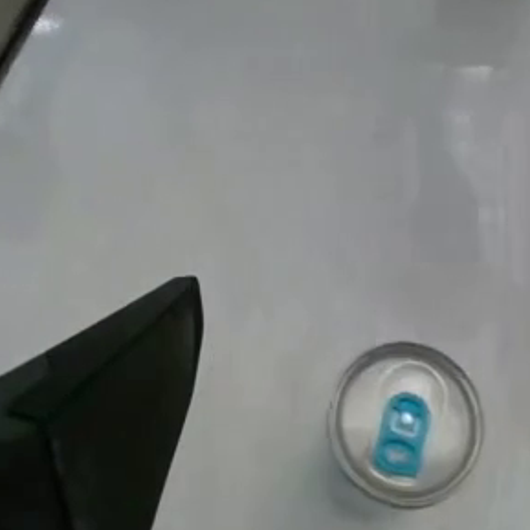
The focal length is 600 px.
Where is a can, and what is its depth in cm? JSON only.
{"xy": [402, 411], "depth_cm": 19.8}
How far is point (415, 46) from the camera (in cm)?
46.9
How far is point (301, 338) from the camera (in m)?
0.350
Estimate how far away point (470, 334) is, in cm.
35.4
